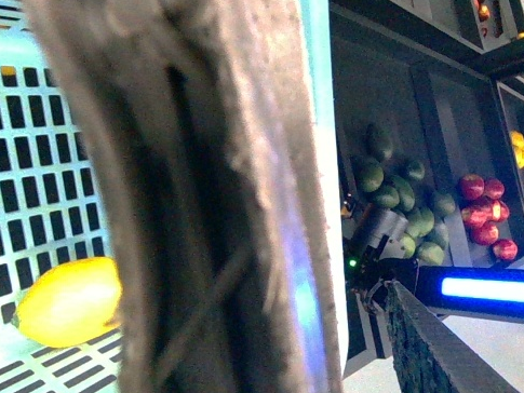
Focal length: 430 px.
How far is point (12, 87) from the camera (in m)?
0.293
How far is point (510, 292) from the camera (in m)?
0.379
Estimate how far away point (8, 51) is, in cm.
28.8
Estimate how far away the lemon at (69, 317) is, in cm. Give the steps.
Real size ≈ 5.8 cm
Opposite edges: (58, 266), (76, 346)
Size in pixels = √((76 - 58)² + (346 - 266)²) = 82 px
Depth = focal length × real size / size in pixels = 430 × 5.8 / 82 = 30.4 cm
